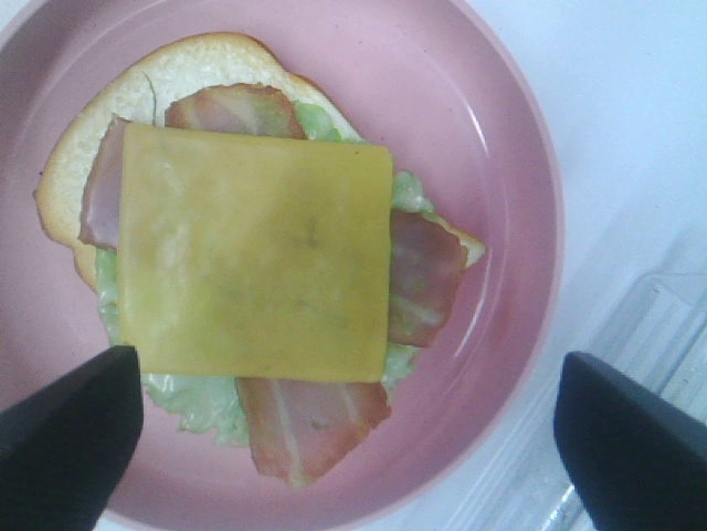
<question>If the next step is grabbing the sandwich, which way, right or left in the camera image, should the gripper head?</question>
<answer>Left</answer>
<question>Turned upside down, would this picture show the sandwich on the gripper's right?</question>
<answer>Yes</answer>
